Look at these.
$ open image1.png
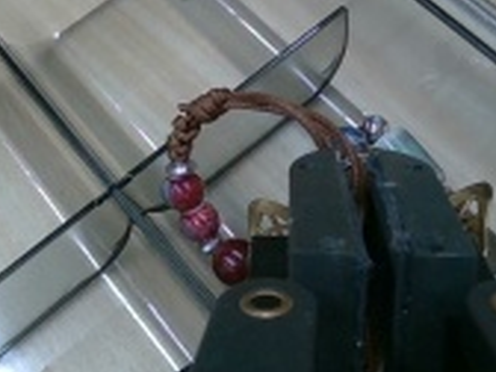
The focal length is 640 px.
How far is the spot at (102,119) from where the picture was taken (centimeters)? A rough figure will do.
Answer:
Roughly 16 cm.
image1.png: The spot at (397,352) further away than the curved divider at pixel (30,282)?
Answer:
No.
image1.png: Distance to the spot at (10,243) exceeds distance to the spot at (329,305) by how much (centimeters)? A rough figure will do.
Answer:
By about 7 cm.
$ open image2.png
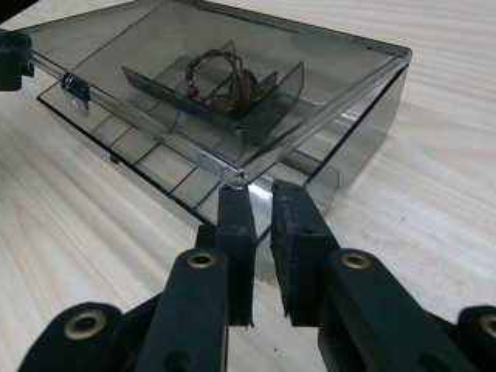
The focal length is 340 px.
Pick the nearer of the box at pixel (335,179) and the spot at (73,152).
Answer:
The box at pixel (335,179), I think.
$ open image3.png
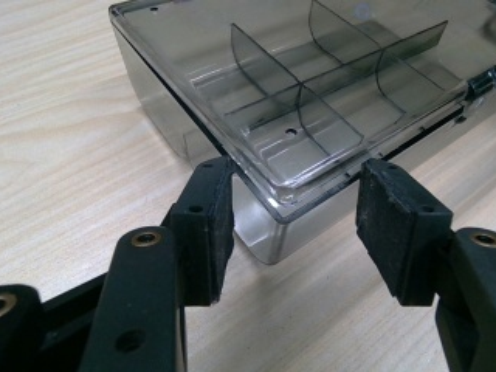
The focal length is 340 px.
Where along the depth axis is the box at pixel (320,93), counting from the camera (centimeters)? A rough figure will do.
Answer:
Close to 18 cm.
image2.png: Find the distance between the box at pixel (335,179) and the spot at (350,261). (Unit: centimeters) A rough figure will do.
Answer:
It comes to 9 cm.
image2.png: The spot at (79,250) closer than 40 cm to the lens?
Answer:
Yes.
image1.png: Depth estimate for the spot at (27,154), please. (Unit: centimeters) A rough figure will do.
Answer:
Approximately 16 cm.
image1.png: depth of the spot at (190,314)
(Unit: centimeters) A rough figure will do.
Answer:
It's roughly 14 cm from the lens.
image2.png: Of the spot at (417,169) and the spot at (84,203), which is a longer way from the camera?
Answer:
The spot at (84,203) is the farther one.
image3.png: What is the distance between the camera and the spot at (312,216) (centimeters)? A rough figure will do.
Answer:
Roughly 10 cm from the viewpoint.
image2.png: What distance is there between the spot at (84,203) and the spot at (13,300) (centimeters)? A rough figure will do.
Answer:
About 7 cm, straight-line.
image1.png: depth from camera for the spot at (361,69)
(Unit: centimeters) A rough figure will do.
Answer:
That's 15 cm.
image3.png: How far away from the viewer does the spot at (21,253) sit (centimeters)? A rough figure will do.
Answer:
14 cm.
